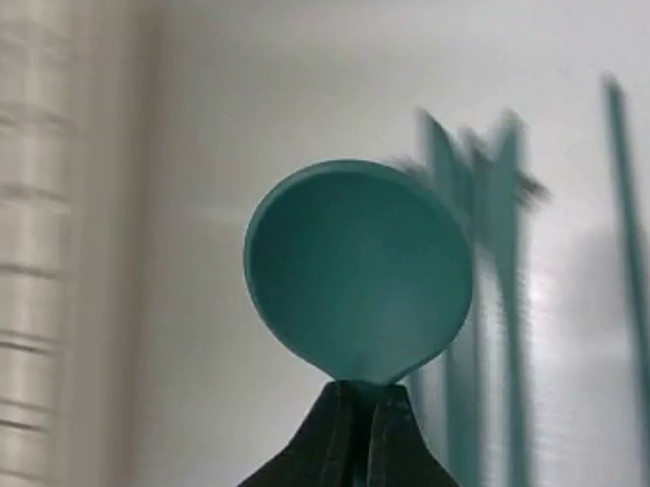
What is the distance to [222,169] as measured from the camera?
319mm

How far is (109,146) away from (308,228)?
0.655 ft

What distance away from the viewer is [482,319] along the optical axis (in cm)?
26.0

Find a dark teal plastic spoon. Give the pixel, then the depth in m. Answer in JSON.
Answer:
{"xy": [358, 270], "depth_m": 0.136}

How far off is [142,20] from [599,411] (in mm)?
247

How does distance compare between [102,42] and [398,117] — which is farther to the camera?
[102,42]

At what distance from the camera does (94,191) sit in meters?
0.307

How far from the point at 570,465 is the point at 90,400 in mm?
188

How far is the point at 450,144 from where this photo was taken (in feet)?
0.889

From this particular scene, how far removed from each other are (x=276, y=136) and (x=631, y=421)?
0.565 ft

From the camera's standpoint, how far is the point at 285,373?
29.8cm

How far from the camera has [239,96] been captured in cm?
31.7

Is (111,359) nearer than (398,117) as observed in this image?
No

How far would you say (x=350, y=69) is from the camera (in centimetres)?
29.3

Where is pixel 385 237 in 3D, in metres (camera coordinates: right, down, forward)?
(0.011, -0.001, 0.133)

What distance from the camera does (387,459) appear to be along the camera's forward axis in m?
0.099

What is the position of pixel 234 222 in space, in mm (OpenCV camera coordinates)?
(-36, -8, 314)

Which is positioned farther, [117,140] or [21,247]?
[117,140]
